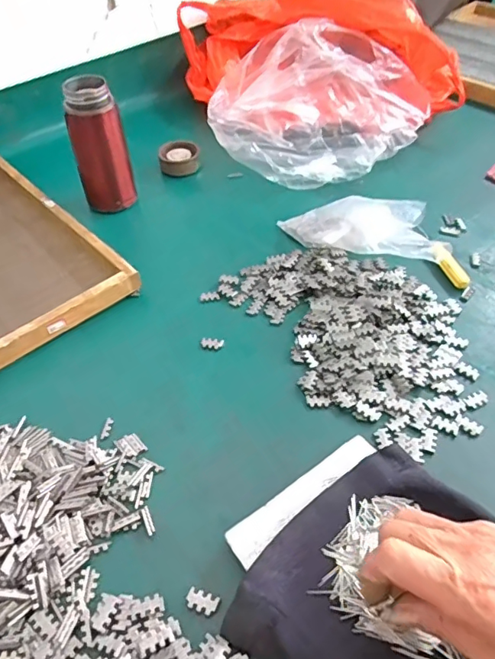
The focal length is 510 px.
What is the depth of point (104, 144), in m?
0.610
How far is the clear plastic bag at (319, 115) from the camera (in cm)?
73.5
